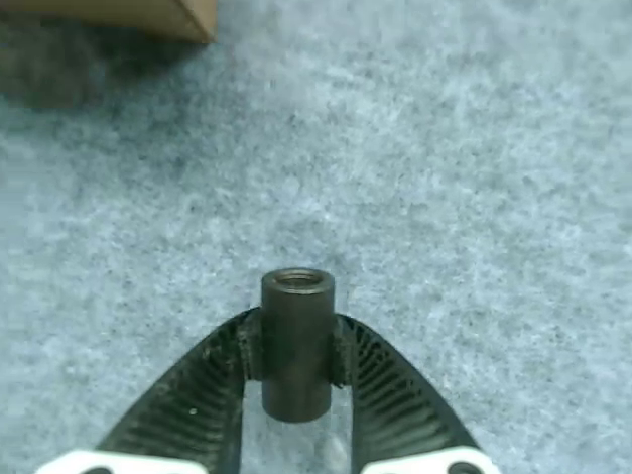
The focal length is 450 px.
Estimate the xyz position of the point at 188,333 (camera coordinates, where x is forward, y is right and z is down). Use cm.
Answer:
(14.8, -4.1, 3.1)

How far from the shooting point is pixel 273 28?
13.9 cm

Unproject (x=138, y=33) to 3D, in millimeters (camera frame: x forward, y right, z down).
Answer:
(144, -55, -63)

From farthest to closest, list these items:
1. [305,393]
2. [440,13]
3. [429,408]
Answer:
[440,13] > [305,393] > [429,408]

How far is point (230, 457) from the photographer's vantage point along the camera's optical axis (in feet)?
0.27

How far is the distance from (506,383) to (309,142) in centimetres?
9.6

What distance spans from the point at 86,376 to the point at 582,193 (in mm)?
167

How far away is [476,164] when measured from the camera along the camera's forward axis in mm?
137

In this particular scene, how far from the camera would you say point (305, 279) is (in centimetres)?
11.5

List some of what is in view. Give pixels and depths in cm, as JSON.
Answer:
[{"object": "black sleeve", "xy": [297, 349], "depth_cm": 10.9}, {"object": "box", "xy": [182, 14], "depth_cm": 11.7}]

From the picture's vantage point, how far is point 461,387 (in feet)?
0.46

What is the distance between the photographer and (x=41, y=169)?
0.489 ft

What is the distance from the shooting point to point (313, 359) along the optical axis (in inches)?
4.36

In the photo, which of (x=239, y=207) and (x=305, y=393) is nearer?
(x=305, y=393)

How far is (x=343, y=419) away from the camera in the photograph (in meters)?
0.14

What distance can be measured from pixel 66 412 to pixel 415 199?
13.4cm

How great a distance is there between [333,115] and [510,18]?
5.9 centimetres

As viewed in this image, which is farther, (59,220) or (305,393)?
(59,220)
